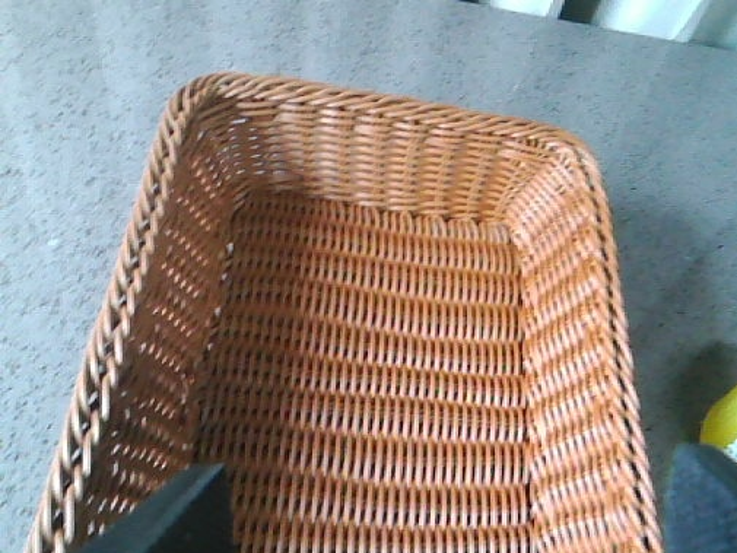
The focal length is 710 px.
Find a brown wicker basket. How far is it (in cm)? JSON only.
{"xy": [361, 310], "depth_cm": 39.7}
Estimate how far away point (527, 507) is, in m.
0.358
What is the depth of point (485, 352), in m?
0.401
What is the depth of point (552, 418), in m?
0.371
